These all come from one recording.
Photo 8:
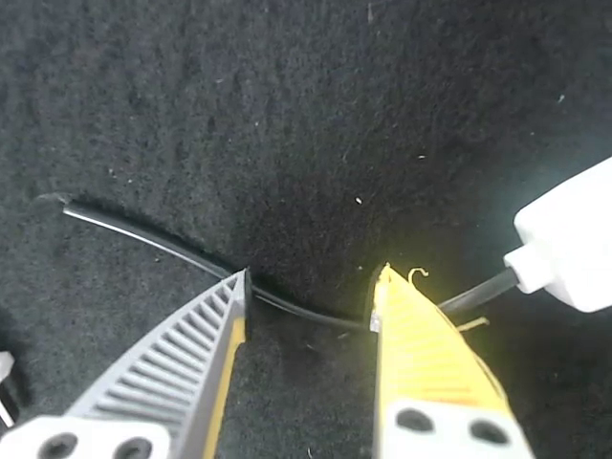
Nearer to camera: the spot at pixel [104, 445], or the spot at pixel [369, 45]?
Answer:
the spot at pixel [104, 445]
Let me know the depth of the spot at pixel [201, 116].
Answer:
11.5 centimeters
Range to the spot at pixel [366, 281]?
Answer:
12.7 centimeters
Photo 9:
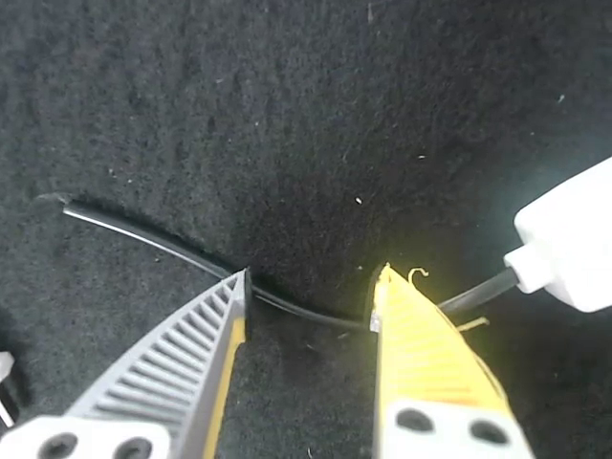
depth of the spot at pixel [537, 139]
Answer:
11.9 centimeters
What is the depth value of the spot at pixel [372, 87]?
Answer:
11.5 centimeters
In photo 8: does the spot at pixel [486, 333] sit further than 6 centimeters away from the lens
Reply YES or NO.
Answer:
YES
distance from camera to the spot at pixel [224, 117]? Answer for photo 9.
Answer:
11.5 centimeters
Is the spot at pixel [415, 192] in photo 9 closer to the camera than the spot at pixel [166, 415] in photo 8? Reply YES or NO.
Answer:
NO
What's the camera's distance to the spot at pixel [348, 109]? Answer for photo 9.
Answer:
11.6 centimeters
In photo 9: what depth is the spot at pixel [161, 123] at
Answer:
11.5 centimeters
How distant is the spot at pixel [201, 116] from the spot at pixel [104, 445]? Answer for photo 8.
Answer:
7.9 centimeters
